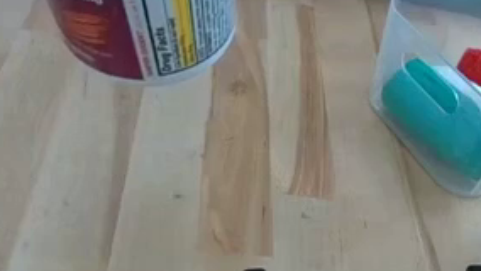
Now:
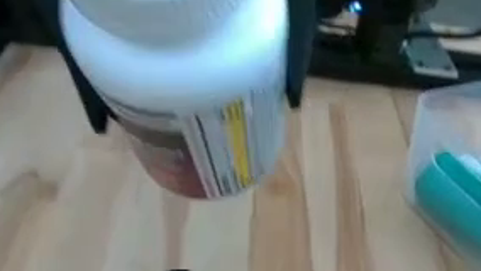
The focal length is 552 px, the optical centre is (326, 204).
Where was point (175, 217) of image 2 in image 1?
[125, 111]
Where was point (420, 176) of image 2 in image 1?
[388, 82]
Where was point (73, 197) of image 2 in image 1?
[13, 81]
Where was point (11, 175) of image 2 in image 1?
out of view
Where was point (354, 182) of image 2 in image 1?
[319, 86]
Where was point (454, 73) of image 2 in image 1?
out of view
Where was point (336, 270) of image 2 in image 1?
[294, 173]
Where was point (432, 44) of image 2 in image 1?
out of view
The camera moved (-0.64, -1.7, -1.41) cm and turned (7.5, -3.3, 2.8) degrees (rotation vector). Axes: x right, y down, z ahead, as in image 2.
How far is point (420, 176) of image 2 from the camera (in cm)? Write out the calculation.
In image 1: (388, 82)
Lens distortion: small
Without the rotation = (388, 82) rotated by (-7.5, 3.3, -2.8) degrees = (415, 152)
Shift in y = 152 - 176 = -24 px
Pixels from centre = 152 - 204 = -52 px
Depth = (focal length * move down - pixels from centre * move ahead) / shift = (552 * (-1.7) - (-52) * (-1.41)) / (-24) = (-938.4 - 73.32) / (-24) = -1011.72 / (-24) = 42.2 cm
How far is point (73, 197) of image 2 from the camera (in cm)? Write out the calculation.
In image 1: (13, 81)
Lens distortion: small
Without the rotation = (13, 81) rotated by (-7.5, 3.3, -2.8) degrees = (55, 171)
Shift in y = 171 - 197 = -26 px
Pixels from centre = 171 - 204 = -33 px
Depth = (focal length * move down - pixels from centre * move ahead) / shift = (552 * (-1.7) - (-33) * (-1.41)) / (-26) = (-938.4 - 46.53) / (-26) = -984.93 / (-26) = 37.9 cm
